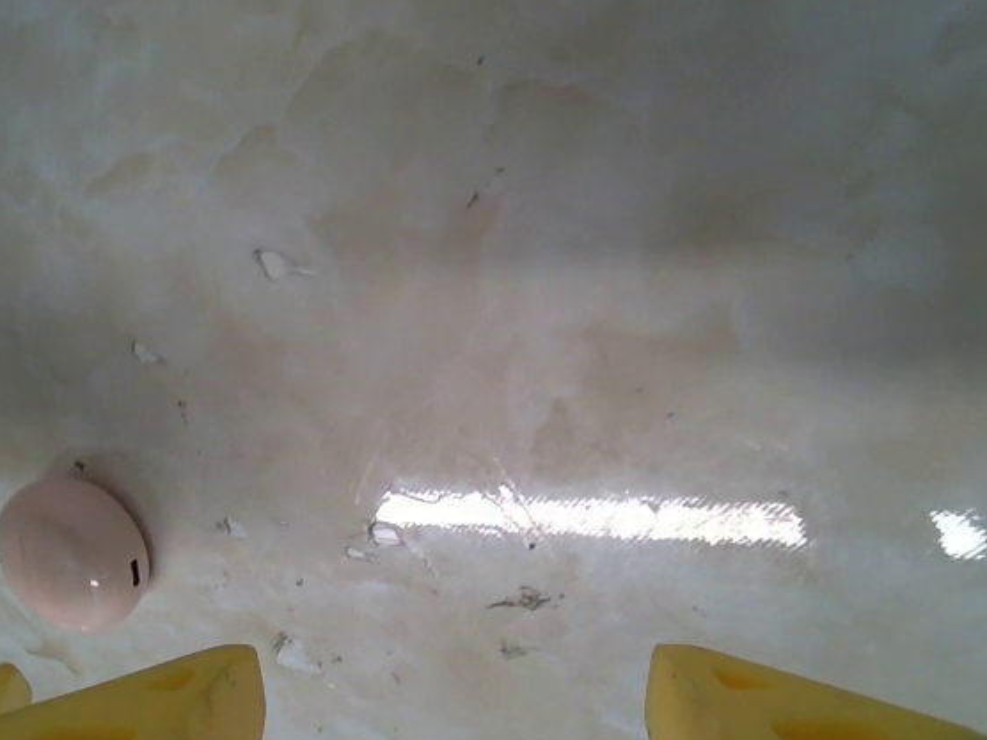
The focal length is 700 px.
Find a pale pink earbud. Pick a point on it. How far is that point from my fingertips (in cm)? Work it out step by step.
Where the fingertips would meet: at (456, 679), depth ≈ 9.3 cm
Pale pink earbud: at (70, 545), depth ≈ 19.9 cm
Forward = object depth - fingertip depth = 19.9 - 9.3 = 10.6 cm
Right of the fingertips ≈ -11.0 cm
Down from the fingertips ≈ 0.2 cm
Total distance = sqrt(forward^2 + right^2 + down^2) = sqrt(10.6^2 + (-11.0)^2 + 0.2^2) = 15.3 cm
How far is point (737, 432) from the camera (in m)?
0.14
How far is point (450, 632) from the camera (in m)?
0.18
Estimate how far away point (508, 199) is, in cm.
14.1
